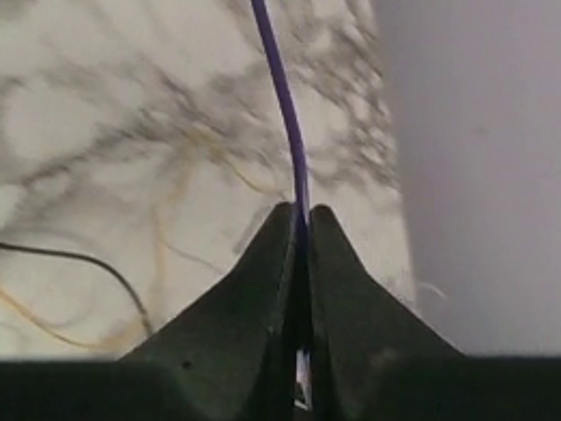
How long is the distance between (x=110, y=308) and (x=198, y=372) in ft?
1.316

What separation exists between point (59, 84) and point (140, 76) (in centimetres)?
6.4

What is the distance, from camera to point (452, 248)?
0.838m

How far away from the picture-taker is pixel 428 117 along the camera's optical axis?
834 mm

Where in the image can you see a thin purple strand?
(278, 59)

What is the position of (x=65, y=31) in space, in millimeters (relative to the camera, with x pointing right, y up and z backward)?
(-118, 99, -460)

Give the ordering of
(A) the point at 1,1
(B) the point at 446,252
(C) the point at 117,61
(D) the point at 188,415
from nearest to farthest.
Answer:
(D) the point at 188,415 < (A) the point at 1,1 < (C) the point at 117,61 < (B) the point at 446,252

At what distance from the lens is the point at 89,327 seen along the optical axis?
45.6 cm

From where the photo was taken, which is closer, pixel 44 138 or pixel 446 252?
pixel 44 138

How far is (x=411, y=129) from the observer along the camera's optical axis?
0.846 m

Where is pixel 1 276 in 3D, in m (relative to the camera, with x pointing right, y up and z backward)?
(-0.133, -0.030, -0.414)

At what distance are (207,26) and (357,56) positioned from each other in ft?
0.673

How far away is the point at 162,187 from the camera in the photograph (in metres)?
0.512

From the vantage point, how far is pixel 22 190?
42.8 centimetres

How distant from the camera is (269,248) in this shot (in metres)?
0.122

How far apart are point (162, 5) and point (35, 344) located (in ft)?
0.735

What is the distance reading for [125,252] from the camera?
1.582 feet

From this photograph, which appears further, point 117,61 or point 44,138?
point 117,61
